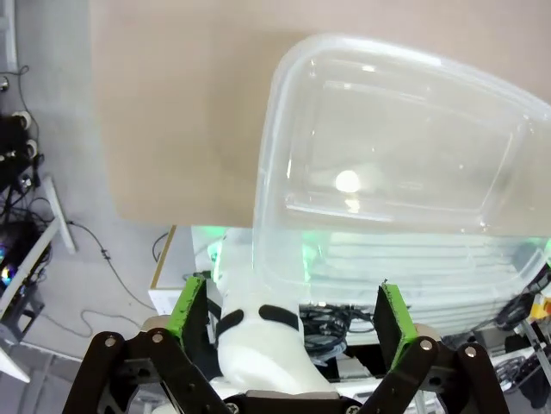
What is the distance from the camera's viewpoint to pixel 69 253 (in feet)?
5.205

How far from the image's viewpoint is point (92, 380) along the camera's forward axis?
7.1 cm

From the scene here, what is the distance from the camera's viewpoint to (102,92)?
25.4 cm

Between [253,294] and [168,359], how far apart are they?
12.71 inches

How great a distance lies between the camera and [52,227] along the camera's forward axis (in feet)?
4.555

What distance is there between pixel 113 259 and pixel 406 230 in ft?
5.601

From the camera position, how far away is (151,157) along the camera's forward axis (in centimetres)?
29.7

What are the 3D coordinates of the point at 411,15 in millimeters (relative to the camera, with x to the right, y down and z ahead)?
(119, -172, 218)

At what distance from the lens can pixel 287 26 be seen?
0.229 meters

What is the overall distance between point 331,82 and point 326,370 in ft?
2.400

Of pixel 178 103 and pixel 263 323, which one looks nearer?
pixel 178 103

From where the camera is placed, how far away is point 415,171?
30.9 cm

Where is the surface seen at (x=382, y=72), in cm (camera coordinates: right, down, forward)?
(9.6, -12.5, 25.0)

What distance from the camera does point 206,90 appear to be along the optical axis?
0.260 metres

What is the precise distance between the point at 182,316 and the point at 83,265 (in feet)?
6.446

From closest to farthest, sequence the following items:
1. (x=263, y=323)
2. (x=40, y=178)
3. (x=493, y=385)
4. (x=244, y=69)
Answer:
1. (x=493, y=385)
2. (x=244, y=69)
3. (x=263, y=323)
4. (x=40, y=178)

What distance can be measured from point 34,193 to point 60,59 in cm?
78.8

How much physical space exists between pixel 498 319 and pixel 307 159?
0.884 metres

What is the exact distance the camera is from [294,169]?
12.16 inches

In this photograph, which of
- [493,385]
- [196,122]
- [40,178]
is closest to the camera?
[493,385]

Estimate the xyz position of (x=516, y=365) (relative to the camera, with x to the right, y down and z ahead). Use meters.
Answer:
(0.847, 0.540, 0.764)

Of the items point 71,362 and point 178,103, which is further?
point 71,362

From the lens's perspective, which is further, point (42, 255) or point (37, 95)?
point (42, 255)
